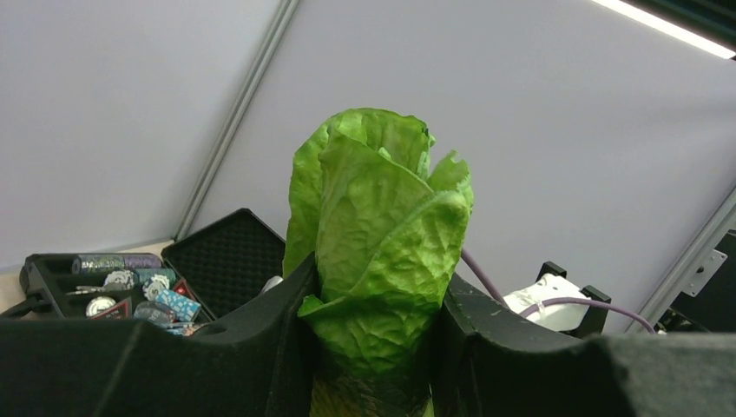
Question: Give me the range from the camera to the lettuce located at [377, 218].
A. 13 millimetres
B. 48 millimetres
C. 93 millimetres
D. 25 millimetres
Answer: C.

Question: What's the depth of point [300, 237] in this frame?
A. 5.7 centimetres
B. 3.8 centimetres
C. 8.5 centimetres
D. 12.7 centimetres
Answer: D.

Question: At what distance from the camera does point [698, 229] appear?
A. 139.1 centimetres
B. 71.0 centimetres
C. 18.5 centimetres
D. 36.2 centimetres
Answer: B.

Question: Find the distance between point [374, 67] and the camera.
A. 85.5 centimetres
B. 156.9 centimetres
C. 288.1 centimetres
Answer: A.

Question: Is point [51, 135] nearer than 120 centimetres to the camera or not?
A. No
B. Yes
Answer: B.

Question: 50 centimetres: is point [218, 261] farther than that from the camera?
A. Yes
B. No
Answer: A.

